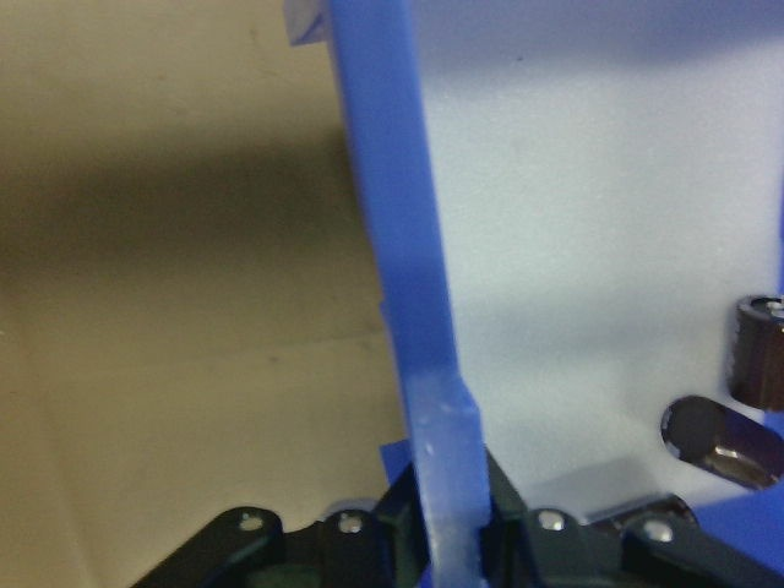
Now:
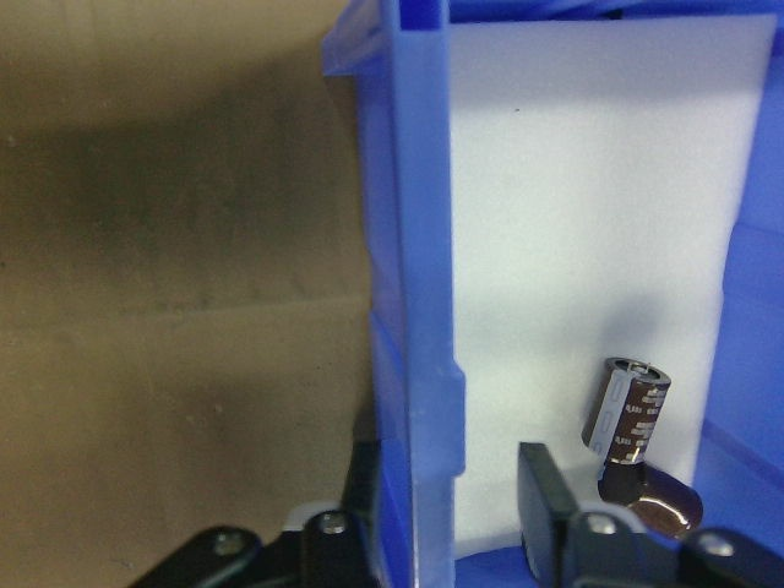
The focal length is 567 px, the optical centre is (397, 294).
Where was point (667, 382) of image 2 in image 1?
out of view
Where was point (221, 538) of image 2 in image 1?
on the gripper
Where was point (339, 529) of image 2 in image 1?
on the gripper
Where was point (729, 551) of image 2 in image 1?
on the gripper
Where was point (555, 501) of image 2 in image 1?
on the gripper
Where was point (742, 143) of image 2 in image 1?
out of view
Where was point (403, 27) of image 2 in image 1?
moved
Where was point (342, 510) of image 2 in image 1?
on the gripper
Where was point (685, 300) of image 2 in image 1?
out of view
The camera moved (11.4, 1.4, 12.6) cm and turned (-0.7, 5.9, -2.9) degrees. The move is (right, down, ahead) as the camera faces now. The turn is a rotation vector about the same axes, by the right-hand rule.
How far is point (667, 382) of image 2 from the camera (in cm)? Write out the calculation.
In image 1: out of view, so can't triangulate
Estimated depth: about 28.5 cm
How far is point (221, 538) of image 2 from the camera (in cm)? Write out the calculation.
In image 1: it moves with the camera, so can't triangulate
Estimated depth: about 10.6 cm
